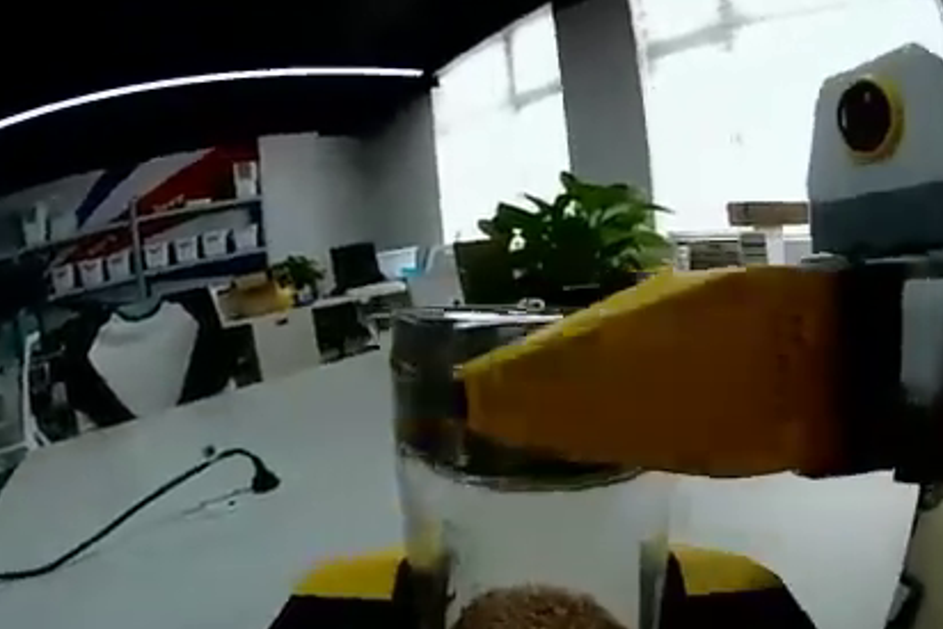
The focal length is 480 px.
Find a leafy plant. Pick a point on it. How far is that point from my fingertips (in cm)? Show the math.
Where the fingertips would meet: at (532, 526), depth ≈ 12.4 cm
Leafy plant: at (561, 236), depth ≈ 91.2 cm
Forward = object depth - fingertip depth = 91.2 - 12.4 = 78.8 cm
Right of the fingertips ≈ 4.2 cm
Down from the fingertips ≈ -25.1 cm
Straight-line distance = √(forward² + right² + down²) = √(78.8² + 4.2² + (-25.1)²) = 82.8 cm
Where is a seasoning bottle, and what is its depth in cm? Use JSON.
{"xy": [532, 586], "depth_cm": 7.8}
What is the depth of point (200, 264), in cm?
391.3
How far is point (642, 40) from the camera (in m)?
2.41
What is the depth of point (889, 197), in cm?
10.9
